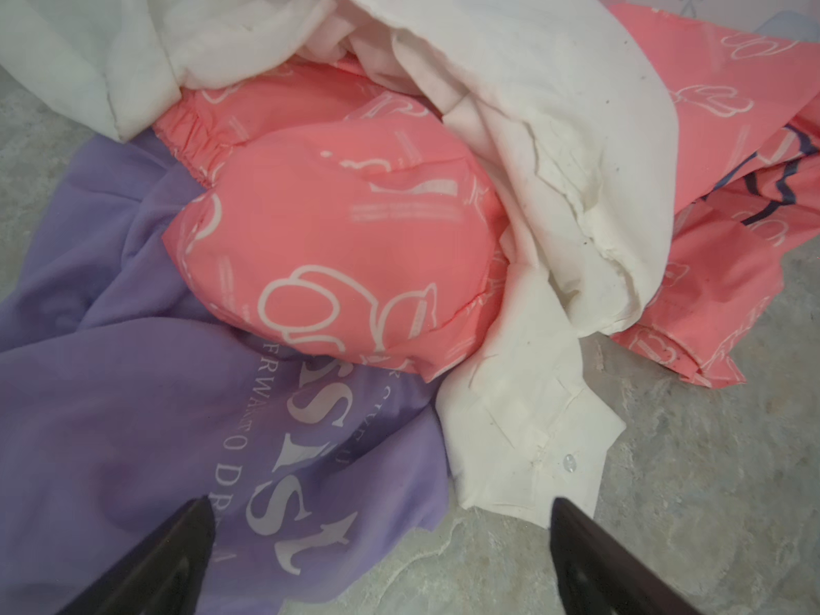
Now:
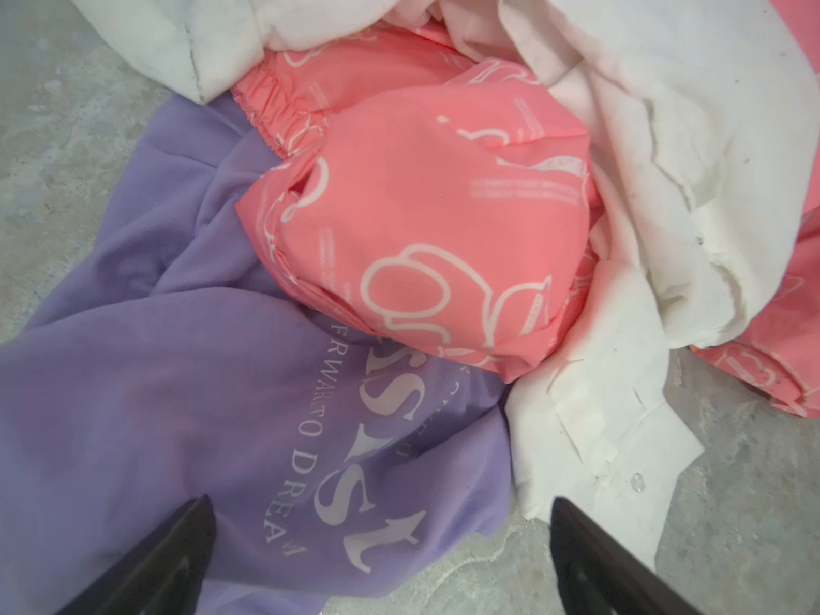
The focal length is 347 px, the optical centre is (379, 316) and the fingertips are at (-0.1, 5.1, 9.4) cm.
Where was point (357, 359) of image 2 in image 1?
[289, 374]
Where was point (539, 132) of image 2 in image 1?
[418, 159]
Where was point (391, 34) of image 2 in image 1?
[310, 68]
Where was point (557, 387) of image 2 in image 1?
[477, 382]
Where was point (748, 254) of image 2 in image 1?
[635, 248]
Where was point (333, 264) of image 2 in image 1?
[232, 288]
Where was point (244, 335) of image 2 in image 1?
[171, 362]
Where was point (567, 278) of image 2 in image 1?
[472, 282]
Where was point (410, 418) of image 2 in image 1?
[339, 424]
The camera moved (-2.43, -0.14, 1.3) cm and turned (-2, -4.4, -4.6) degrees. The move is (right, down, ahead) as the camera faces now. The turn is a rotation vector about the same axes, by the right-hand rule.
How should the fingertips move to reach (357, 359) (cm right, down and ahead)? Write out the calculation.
In image 1: (289, 374)
Lens distortion: small
Corrected for the turn = (289, 374) rotated by (2, 4.4, 4.6) degrees = (314, 355)
Parallax in x = 314 - 357 = -43 px
Pixels from centre = 314 - 379 = -65 px
Depth = (focal length * move right - pixels from centre * move ahead) / parallax = (347 * (-2.43) - (-65) * 1.3) / (-43) = (-843.21 - (-84.5)) / (-43) = -758.71 / (-43) = 17.6 cm
Right of the camera ≈ -1.1 cm
Down from the camera ≈ 2.0 cm
From the fingertips = (right, down, depth) - fingertips = (-1.1, 2.0, 17.6) - (-0.1, 5.1, 9.4) = (-1.0, -3.1, 8.2) cm
Between the fingers? no
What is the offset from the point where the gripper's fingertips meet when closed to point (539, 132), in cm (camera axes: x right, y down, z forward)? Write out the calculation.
In image 1: (418, 159)
Lens distortion: small
Corrected for the turn = (418, 159) rotated by (2, 4.4, 4.6) degrees = (460, 147)
Parallax in x = 460 - 539 = -79 px
Pixels from centre = 460 - 379 = 81 px
Depth = (focal length * move right - pixels from centre * move ahead) / parallax = (347 * (-2.43) - 81 * 1.3) / (-79) = (-843.21 - 105.3) / (-79) = -948.51 / (-79) = 12.0 cm
Right of the camera ≈ 5.6 cm
Down from the camera ≈ -6.0 cm
From the fingertips = (right, down, depth) - fingertips = (5.6, -6.0, 12.0) - (-0.1, 5.1, 9.4) = (5.7, -11.1, 2.6) cm
Between the fingers? no
